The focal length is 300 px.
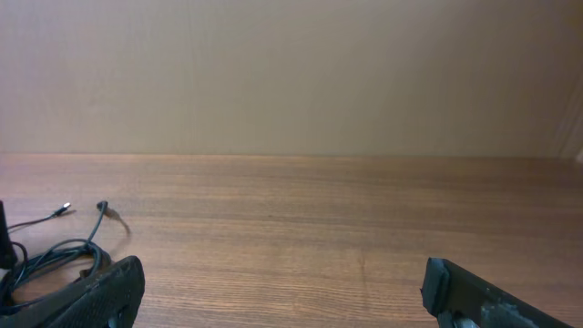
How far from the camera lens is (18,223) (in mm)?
431

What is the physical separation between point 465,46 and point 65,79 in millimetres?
778

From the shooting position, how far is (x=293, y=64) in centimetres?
55.7

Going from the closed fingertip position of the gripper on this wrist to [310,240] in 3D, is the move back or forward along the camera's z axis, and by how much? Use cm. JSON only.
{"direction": "forward", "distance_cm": 29.5}

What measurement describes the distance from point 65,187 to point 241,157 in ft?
1.064

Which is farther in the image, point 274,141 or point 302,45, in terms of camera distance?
point 274,141

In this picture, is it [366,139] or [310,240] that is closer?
[310,240]

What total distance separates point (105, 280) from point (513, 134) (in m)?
0.728

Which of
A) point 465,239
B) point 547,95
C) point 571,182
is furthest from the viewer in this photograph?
point 547,95

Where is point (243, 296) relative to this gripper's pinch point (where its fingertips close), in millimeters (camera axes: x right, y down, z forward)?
(-47, 106, 216)

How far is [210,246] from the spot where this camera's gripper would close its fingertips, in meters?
0.313

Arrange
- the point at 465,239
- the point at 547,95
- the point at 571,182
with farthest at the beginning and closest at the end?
1. the point at 547,95
2. the point at 571,182
3. the point at 465,239

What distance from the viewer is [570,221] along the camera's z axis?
1.359 ft

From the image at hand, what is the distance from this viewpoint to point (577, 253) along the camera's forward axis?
359mm

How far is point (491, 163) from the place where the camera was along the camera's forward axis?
1.928 ft

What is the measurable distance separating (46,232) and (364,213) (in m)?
0.455

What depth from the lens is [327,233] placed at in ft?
1.317

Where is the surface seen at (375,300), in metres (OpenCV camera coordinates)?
(0.090, 0.141, 0.303)

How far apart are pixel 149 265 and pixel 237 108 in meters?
0.348

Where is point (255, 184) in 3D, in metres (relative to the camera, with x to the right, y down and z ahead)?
(-0.058, 0.038, 0.525)

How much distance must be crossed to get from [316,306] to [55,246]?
34.7 cm

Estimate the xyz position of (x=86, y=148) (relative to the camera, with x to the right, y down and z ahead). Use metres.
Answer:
(-0.459, -0.034, 0.664)

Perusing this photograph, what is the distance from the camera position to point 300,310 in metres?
0.295

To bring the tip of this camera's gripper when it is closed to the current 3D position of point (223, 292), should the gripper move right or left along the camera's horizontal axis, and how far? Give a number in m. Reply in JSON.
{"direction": "left", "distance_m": 0.069}

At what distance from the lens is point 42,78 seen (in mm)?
600

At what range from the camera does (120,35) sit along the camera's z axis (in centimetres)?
55.3

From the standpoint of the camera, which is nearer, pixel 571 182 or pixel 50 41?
pixel 571 182
